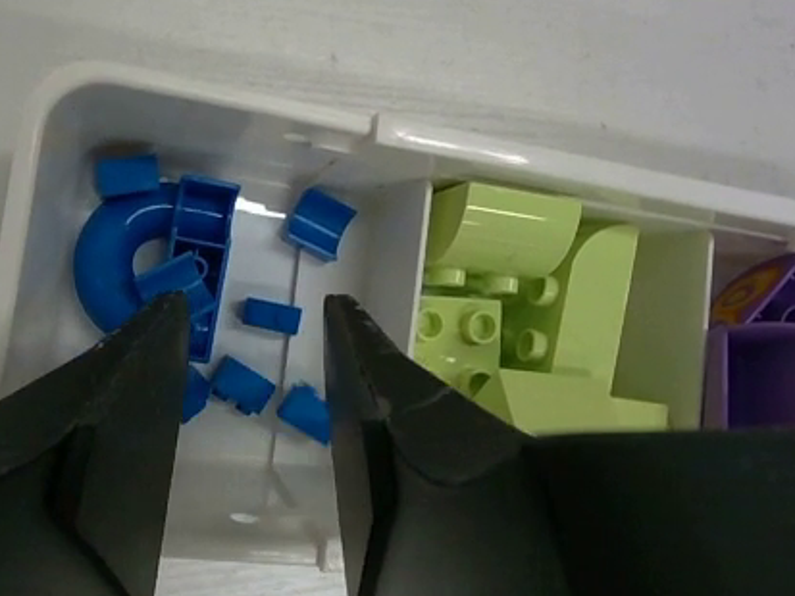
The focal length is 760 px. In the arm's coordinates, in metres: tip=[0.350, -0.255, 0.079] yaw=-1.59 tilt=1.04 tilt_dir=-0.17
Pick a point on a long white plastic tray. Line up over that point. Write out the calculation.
Long white plastic tray: pixel (255, 485)
Spot straight below the gripper: (219, 315)
Offset right in the picture ≈ 0.009 m
Offset up in the picture ≈ -0.047 m
Picture right, in the arm's axes = (cos(yaw), sin(yaw)) = (cos(-1.59), sin(-1.59)) = (-0.019, -1.000)
Picture up, in the arm's axes = (-sin(yaw), cos(yaw)) = (1.000, -0.019)
Move = offset right × picture right + offset up × picture up = 0.009 × (-0.019, -1.000) + (-0.047) × (1.000, -0.019) = (-0.047, -0.008) m
Goal = tip + move = (0.350, -0.255) + (-0.047, -0.008) = (0.303, -0.263) m
Distance to move = √((-0.047)² + (-0.008)²) = 0.048 m
Lined up before moving (within 0.02 m)? 0.048 ≥ 0.02, so no
